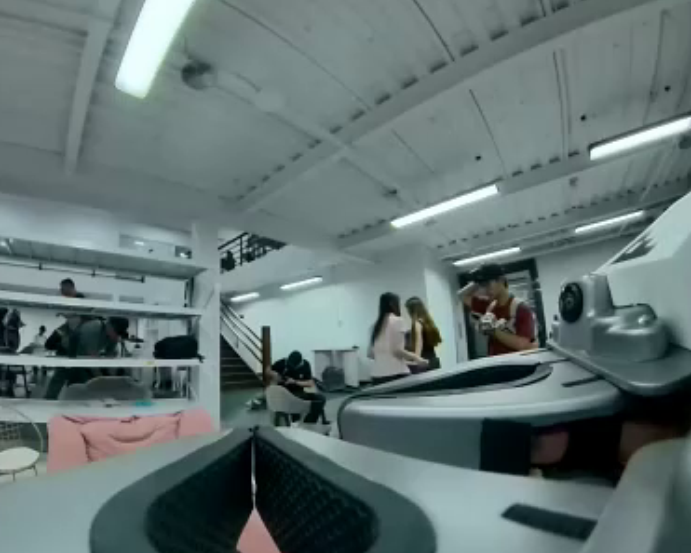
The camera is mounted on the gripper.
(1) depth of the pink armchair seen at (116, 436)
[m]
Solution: 0.70 m from the camera.
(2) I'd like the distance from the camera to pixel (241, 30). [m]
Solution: Roughly 1.32 m from the viewpoint.
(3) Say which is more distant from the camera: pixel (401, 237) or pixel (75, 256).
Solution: Pixel (401, 237), by depth.
